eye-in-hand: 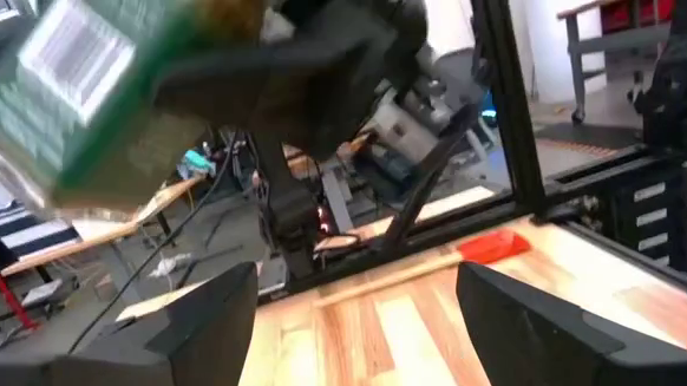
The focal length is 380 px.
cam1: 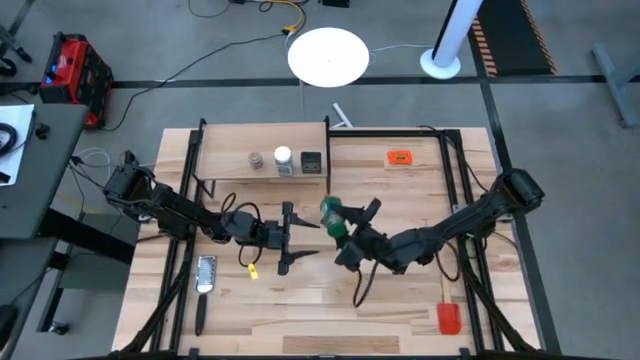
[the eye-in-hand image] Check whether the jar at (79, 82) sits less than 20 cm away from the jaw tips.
yes

